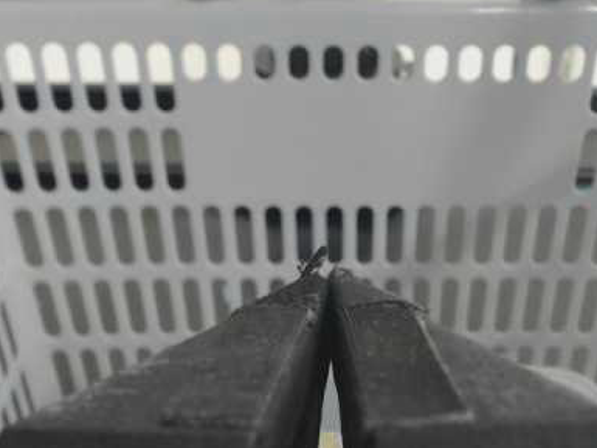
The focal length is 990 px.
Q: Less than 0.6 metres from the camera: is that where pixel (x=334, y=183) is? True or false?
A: true
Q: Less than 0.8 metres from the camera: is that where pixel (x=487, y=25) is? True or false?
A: true
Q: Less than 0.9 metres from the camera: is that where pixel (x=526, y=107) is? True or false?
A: true
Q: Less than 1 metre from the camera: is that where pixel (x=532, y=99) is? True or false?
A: true
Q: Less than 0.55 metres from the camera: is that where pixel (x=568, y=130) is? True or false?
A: true
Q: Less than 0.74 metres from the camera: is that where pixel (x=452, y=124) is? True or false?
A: true
